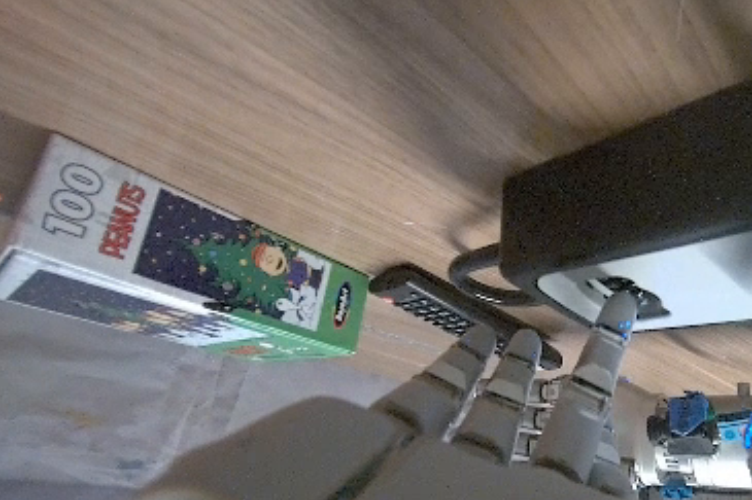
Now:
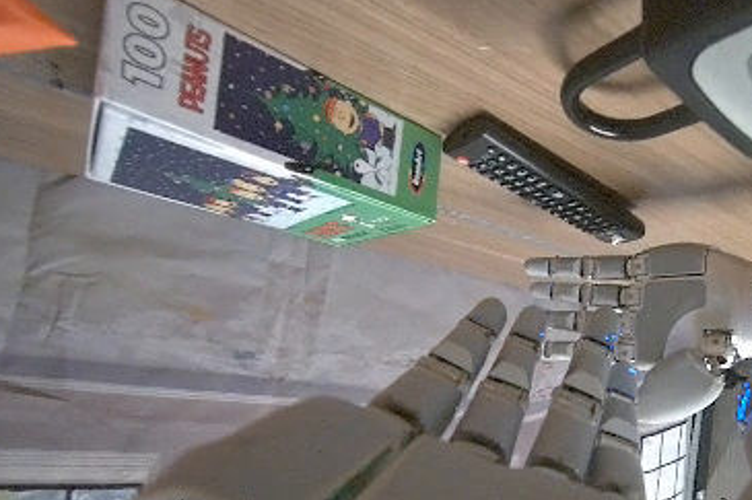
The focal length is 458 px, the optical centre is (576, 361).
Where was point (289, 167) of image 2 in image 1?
[207, 306]
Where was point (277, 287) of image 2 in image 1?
[183, 390]
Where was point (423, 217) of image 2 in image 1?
[342, 349]
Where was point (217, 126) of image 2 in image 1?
[136, 270]
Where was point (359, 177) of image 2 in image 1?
[280, 314]
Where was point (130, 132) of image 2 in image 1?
[40, 272]
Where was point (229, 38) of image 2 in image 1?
[164, 193]
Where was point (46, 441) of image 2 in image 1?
out of view
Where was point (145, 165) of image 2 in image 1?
[50, 293]
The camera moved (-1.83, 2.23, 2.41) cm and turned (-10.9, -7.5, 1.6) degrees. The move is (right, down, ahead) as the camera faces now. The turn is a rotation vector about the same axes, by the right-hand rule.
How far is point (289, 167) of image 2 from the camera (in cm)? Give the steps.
Match in image 1: (207, 306)
Lens distortion: small, but non-square pixels can throw off triangulation
Depth ≈ 23.9 cm
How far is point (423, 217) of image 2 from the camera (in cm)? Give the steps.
Match in image 1: (342, 349)
Lens distortion: small, but non-square pixels can throw off triangulation
Depth ≈ 29.8 cm
